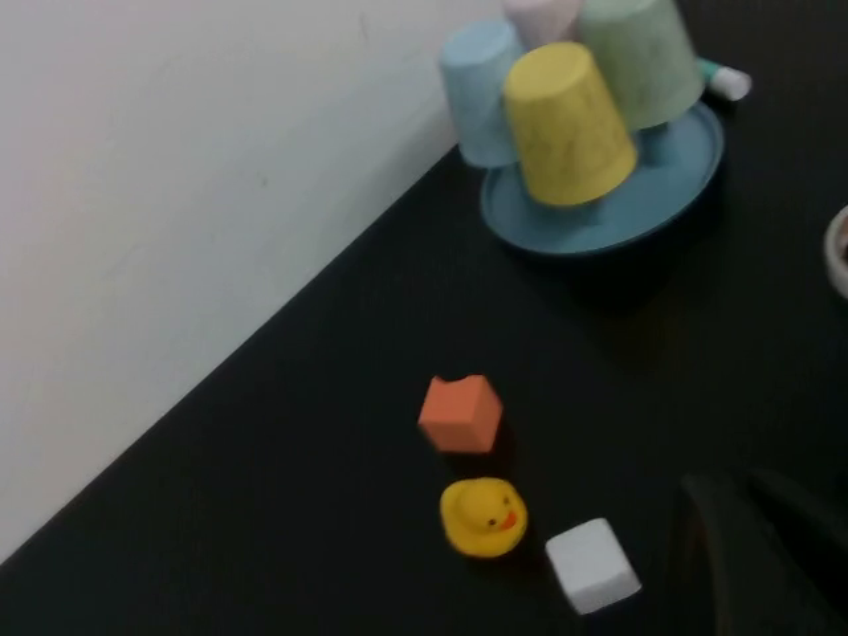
With the camera at the origin and axes x forward, y right, z down, what are the coordinates of the cup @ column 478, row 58 in centimeters? -> (59.8, 3.8, -19.7)
